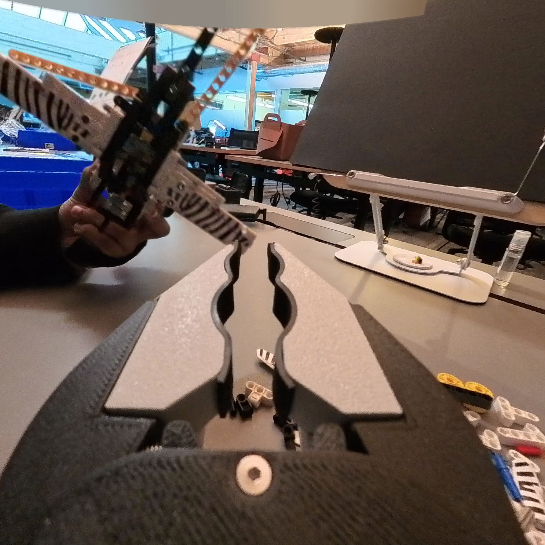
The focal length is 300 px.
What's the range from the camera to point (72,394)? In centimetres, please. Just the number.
6.4
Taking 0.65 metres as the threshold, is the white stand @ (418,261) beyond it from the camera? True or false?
false
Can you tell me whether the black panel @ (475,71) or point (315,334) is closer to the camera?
point (315,334)
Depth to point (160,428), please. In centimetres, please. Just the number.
6.1
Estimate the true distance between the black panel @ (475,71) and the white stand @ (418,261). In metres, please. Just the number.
0.266
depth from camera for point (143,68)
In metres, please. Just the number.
2.374
